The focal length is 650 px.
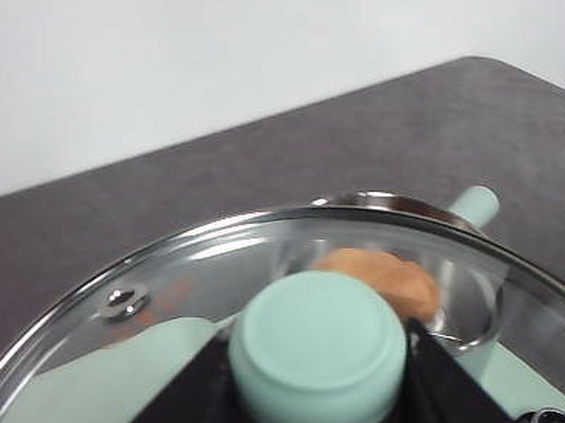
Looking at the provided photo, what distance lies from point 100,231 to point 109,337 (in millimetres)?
499

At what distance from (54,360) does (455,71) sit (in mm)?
954

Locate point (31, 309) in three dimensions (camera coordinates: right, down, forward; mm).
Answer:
(-209, 82, 567)

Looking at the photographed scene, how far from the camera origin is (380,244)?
194 millimetres

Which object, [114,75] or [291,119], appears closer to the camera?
[114,75]

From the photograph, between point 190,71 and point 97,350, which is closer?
point 97,350

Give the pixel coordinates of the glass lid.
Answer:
(554, 339)

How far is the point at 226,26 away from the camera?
759mm

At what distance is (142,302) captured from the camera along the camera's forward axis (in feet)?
0.599

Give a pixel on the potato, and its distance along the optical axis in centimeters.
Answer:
(383,276), 18.7 centimeters

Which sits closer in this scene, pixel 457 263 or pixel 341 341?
pixel 341 341

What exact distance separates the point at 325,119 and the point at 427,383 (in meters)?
0.794

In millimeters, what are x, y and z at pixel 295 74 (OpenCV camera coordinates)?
(17, -183, 866)

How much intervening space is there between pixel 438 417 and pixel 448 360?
1.5 cm

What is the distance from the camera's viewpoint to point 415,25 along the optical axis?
96.4cm

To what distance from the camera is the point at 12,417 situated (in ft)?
0.528

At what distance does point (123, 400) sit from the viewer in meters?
0.161

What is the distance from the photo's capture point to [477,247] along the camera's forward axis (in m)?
0.184

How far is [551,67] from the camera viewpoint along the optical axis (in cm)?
128.4
